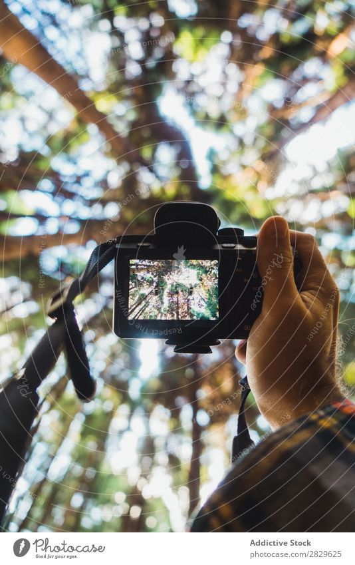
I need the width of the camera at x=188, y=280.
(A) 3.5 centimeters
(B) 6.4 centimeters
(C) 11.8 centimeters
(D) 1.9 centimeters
C
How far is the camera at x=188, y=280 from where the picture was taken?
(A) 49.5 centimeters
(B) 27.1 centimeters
B
